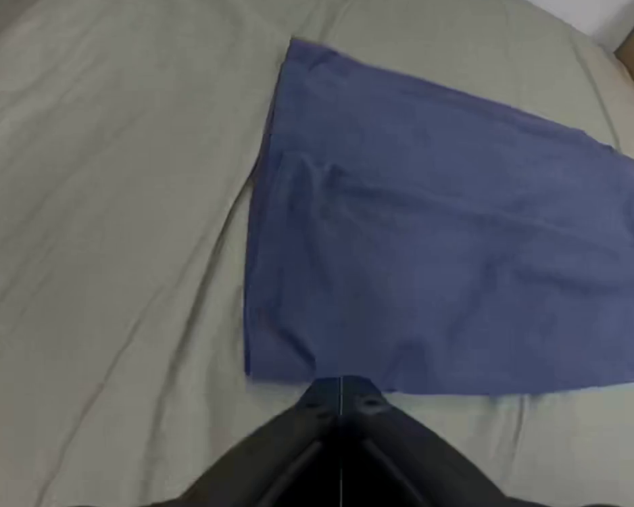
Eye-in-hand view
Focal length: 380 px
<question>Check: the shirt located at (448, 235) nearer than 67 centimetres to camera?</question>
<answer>Yes.</answer>
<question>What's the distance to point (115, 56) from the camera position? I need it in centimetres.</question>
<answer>30.9</answer>
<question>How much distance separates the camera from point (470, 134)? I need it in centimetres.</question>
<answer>37.3</answer>
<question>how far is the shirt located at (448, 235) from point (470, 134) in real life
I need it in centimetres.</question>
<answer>14.6</answer>
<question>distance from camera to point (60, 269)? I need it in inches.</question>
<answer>8.3</answer>
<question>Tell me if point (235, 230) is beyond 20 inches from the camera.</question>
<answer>No.</answer>
